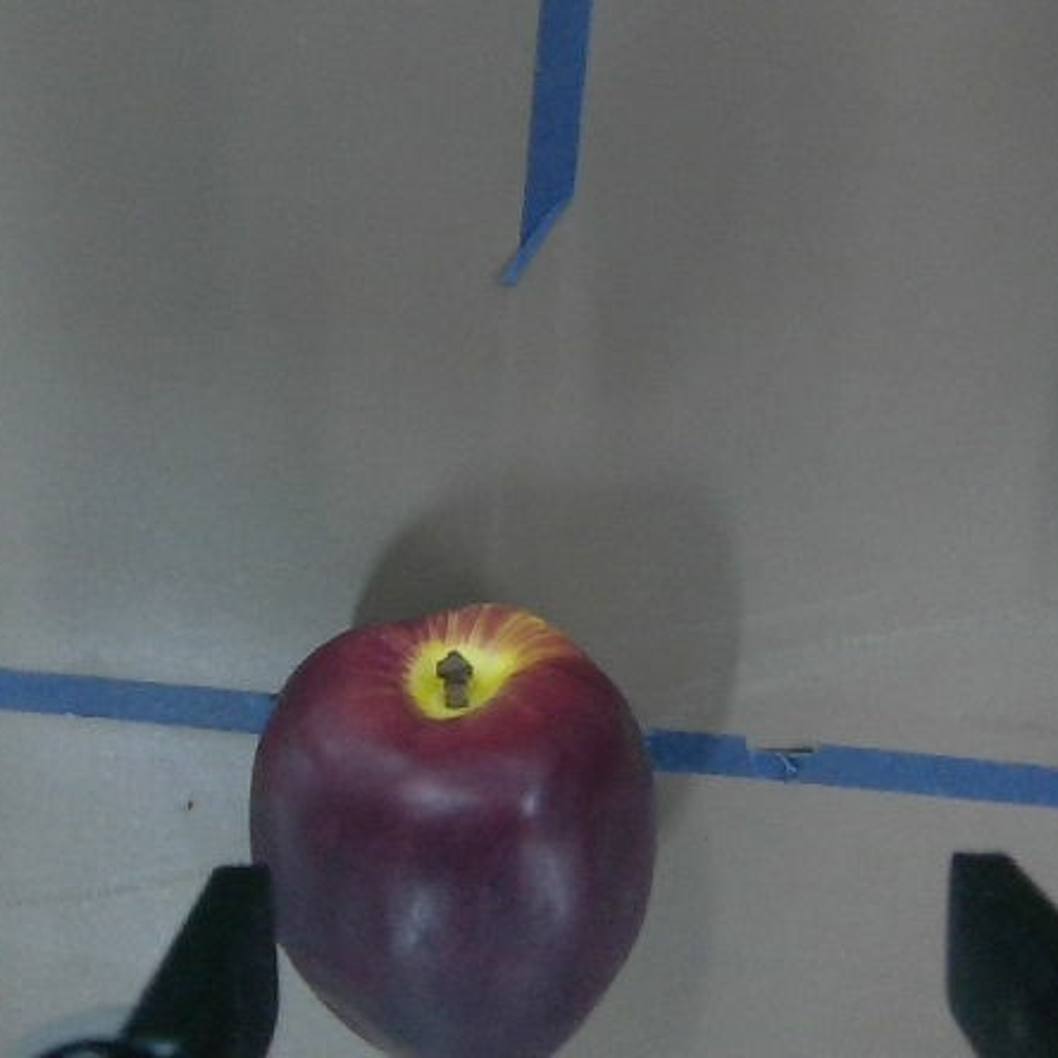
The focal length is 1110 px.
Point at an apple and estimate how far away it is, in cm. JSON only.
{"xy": [456, 785], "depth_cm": 18.3}
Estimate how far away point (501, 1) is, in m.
0.212
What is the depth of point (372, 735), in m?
0.188
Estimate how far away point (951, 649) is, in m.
0.237
